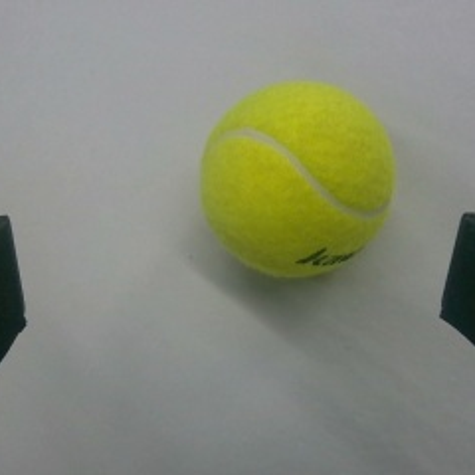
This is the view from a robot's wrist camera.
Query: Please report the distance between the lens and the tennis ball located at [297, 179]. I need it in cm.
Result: 12.1
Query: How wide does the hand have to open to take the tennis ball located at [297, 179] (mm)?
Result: 60
